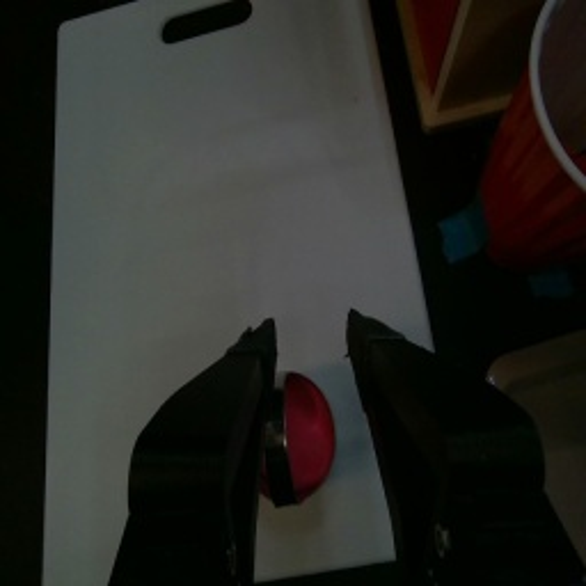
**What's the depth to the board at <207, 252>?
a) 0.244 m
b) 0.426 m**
a

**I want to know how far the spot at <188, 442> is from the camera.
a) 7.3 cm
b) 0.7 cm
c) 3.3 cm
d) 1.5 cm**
a

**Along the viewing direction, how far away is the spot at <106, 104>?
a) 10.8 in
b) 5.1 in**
a

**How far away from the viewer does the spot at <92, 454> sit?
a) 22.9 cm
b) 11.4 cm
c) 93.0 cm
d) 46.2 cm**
a

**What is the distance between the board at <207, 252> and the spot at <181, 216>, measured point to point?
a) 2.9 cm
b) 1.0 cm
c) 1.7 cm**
a

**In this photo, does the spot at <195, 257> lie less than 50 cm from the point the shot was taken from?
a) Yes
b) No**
a

